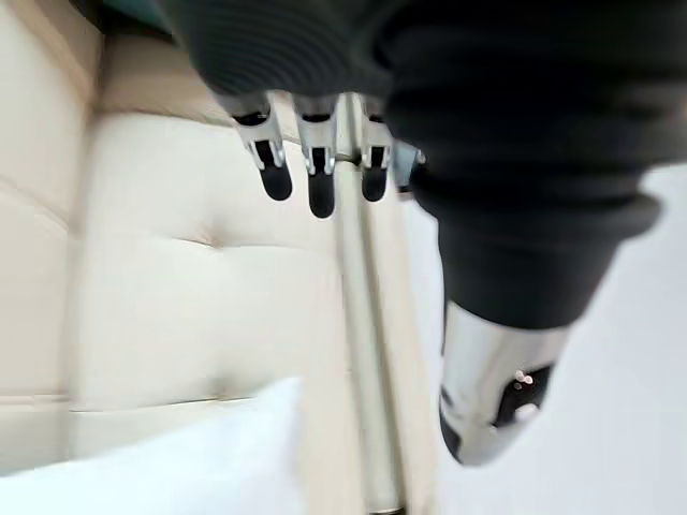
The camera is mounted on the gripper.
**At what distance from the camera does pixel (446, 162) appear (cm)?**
6.3 cm

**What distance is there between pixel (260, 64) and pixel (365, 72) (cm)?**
2.5 cm

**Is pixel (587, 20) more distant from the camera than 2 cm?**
Yep

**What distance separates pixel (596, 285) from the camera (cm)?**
6.9 cm

